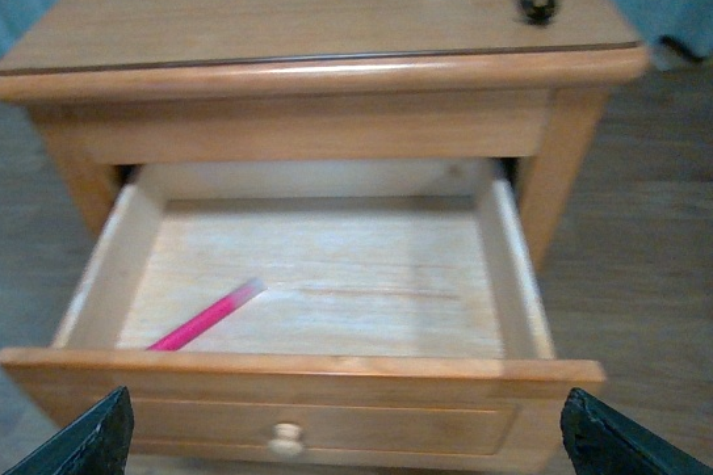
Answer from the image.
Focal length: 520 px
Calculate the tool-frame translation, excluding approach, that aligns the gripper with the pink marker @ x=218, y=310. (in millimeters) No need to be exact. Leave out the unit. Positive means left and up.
+76, -184
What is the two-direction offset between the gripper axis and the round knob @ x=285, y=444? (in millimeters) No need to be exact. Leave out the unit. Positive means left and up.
+14, -211
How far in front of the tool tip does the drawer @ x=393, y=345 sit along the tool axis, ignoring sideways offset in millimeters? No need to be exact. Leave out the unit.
276
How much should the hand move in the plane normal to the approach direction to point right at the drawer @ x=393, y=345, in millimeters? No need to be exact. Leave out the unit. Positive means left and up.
-74, -194
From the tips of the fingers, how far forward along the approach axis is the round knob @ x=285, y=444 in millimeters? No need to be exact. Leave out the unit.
184
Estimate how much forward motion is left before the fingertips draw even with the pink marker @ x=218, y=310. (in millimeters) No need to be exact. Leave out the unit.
315
